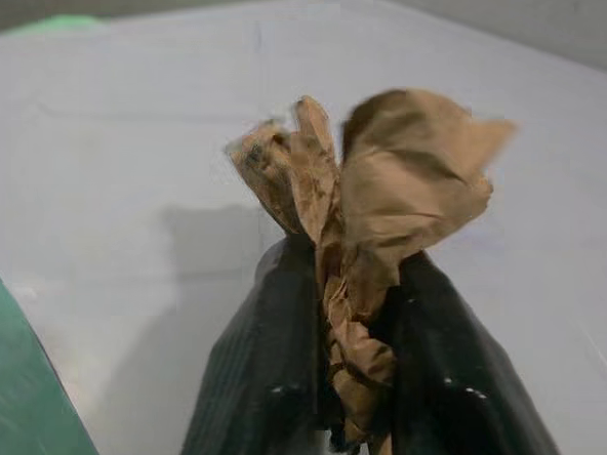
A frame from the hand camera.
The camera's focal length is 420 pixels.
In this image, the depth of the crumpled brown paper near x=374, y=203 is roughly 3 inches.
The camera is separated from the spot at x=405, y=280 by 3 inches.
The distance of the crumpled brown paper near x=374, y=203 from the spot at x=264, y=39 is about 12 inches.
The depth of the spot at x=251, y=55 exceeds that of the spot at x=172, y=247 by 6 inches.
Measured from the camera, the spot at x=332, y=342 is 3 inches away.
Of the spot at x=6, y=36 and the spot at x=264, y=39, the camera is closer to the spot at x=6, y=36.
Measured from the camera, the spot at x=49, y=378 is 4 inches away.
